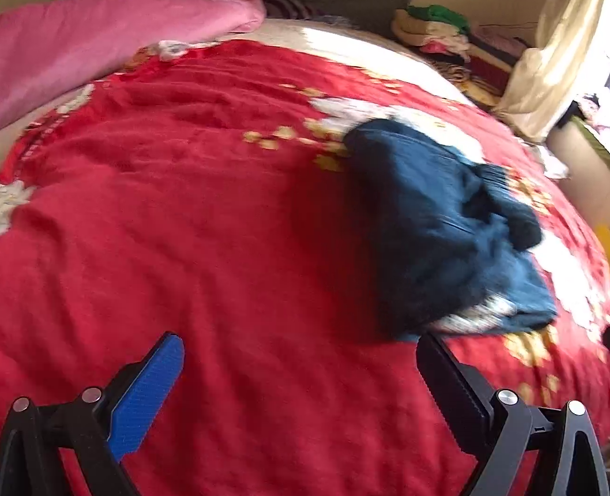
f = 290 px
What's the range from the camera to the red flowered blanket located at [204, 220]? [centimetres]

Its depth is about 18.5 centimetres.

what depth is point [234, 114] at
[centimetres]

Maybe 26.7 centimetres.

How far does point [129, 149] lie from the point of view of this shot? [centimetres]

Roughly 21.8 centimetres from the viewpoint.

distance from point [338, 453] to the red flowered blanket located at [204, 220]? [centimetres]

approx 16.2 centimetres

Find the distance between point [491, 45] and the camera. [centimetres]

Its depth is about 119.7 centimetres.

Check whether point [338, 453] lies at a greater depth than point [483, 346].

No

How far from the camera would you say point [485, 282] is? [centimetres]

Close to 13.5 centimetres.

